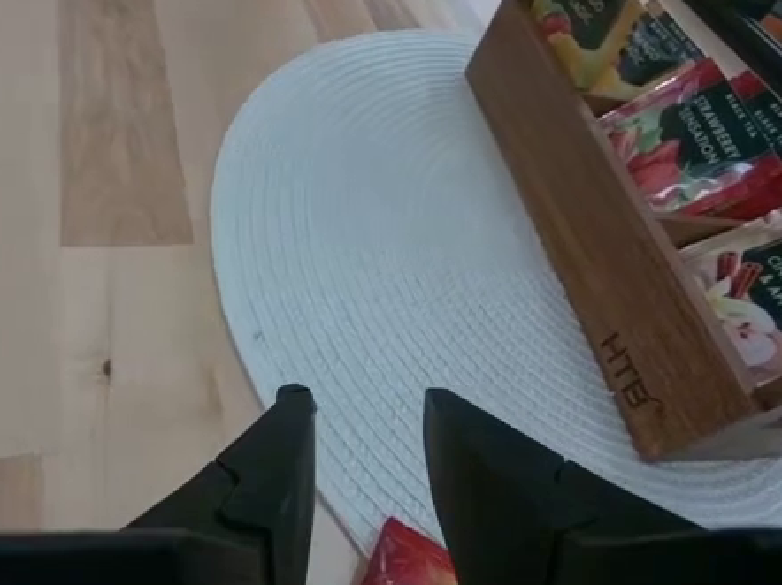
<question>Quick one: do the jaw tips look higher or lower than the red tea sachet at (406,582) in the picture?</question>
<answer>higher</answer>
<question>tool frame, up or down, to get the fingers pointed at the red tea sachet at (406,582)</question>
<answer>down</answer>
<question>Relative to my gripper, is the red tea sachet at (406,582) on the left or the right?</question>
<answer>right</answer>
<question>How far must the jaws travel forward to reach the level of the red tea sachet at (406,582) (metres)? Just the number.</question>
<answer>0.02</answer>
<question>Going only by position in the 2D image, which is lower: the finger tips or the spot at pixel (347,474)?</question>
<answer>the spot at pixel (347,474)</answer>
